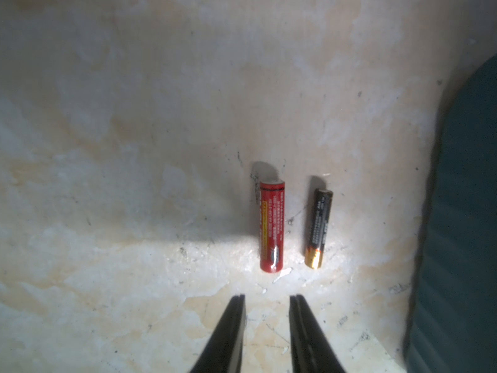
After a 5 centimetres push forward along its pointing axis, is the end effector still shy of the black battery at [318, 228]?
no
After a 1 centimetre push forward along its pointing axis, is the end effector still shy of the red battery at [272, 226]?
yes
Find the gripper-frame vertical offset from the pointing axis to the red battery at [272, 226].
Move 2.2 centimetres up.
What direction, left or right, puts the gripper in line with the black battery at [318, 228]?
I'm going with right.
